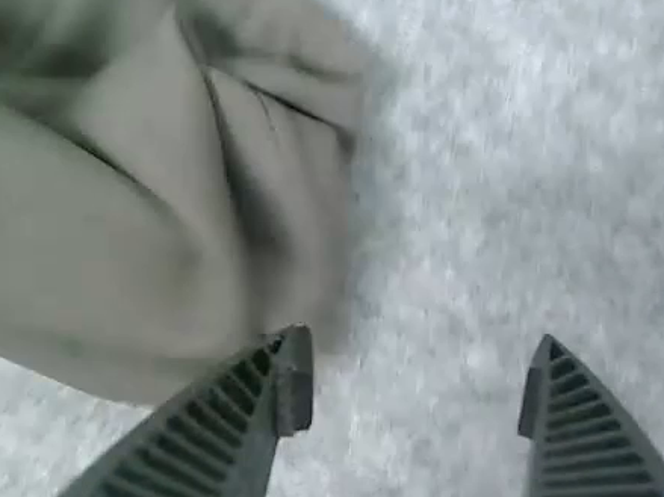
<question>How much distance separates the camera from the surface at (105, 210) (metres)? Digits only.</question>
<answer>0.201</answer>
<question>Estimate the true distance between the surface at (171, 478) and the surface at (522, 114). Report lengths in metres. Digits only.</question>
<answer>0.188</answer>
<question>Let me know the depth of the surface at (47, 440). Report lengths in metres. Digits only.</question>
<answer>0.244</answer>
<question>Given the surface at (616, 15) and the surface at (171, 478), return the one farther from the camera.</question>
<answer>surface at (616, 15)</answer>
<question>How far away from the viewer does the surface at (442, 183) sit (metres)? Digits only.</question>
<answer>0.242</answer>
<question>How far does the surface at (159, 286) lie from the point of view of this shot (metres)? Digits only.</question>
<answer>0.208</answer>
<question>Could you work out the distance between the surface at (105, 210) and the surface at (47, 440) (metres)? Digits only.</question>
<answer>0.095</answer>
